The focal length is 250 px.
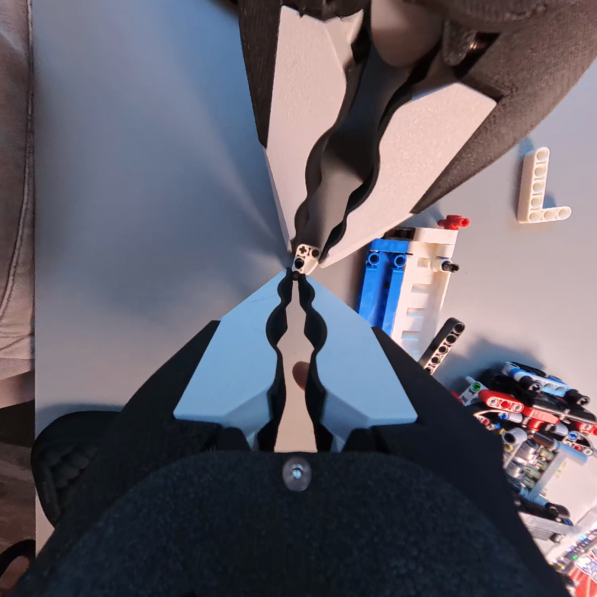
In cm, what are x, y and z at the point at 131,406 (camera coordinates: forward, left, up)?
(6.6, 4.4, -2.8)

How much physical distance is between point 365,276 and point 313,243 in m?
0.039

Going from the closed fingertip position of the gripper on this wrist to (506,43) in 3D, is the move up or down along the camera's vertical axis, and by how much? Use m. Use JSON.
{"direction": "up", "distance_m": 0.048}

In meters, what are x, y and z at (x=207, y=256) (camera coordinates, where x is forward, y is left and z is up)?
(0.164, 0.060, 0.027)

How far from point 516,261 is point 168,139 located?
22.5cm

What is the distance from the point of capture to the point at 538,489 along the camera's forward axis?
16.1 centimetres

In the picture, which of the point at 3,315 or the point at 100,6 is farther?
the point at 3,315

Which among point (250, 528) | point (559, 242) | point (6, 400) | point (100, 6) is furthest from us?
point (6, 400)

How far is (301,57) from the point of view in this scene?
0.077 metres

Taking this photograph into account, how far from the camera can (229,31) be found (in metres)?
0.131

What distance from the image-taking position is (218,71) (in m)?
0.136

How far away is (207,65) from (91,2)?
63 millimetres

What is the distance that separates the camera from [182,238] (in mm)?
161

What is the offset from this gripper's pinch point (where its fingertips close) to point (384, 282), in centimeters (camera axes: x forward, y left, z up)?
(0.9, -5.6, -0.4)

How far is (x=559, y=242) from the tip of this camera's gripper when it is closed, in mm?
163

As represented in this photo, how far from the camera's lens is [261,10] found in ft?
0.236

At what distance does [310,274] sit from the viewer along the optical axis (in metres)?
0.165

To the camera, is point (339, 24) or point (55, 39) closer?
point (339, 24)

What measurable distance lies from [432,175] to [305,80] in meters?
0.053

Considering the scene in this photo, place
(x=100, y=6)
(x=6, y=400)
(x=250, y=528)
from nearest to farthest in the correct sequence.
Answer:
(x=250, y=528), (x=100, y=6), (x=6, y=400)

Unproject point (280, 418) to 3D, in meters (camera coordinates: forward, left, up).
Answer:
(0.194, 0.014, -0.093)

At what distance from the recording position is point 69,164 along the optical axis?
5.91 inches

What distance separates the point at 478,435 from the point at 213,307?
6.07 inches

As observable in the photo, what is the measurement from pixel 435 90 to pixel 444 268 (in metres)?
0.095

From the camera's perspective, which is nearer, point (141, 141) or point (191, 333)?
point (141, 141)

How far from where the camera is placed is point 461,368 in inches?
7.08

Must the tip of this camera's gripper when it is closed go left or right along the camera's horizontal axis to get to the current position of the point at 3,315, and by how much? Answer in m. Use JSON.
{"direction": "left", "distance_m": 0.195}
